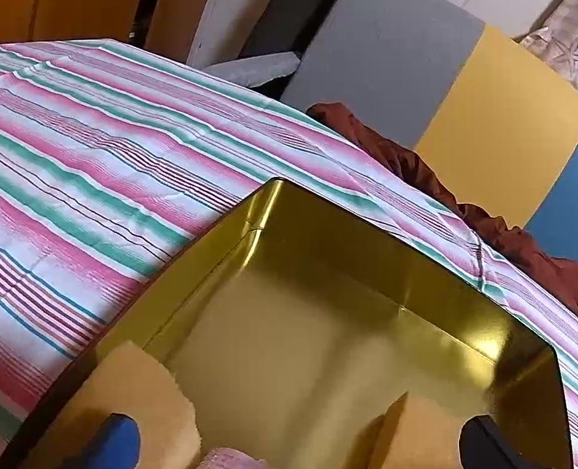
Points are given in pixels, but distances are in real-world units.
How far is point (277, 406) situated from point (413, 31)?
998mm

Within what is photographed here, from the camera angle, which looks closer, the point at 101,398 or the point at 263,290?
the point at 101,398

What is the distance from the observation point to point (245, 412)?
0.189 metres

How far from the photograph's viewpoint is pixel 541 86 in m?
0.823

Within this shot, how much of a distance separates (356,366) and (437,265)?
0.336ft

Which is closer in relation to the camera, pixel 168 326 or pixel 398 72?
pixel 168 326

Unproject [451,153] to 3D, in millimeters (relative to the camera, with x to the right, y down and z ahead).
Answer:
(421, -227, 939)

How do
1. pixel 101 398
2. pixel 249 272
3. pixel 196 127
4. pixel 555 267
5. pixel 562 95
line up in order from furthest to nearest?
pixel 562 95 → pixel 555 267 → pixel 196 127 → pixel 249 272 → pixel 101 398

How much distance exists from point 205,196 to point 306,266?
0.361ft

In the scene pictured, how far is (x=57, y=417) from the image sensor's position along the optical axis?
4.21 inches

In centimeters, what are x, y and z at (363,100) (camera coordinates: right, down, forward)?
(19.2, -36.0, 96.8)

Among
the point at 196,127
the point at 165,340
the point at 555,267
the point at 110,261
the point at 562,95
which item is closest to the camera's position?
the point at 165,340

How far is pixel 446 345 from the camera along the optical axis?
0.289m

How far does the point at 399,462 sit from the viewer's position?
15.6 cm

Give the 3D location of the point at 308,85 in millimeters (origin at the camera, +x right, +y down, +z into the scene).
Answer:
(50, -410, 999)

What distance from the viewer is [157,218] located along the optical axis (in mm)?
289

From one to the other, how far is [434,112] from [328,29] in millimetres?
362

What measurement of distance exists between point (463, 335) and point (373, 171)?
10.06 inches

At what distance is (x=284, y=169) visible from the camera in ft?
1.357

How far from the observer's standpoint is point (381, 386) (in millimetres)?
234

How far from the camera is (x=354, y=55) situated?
94.2 centimetres

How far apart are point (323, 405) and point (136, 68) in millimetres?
546

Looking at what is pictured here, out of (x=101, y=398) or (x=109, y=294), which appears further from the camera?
(x=109, y=294)
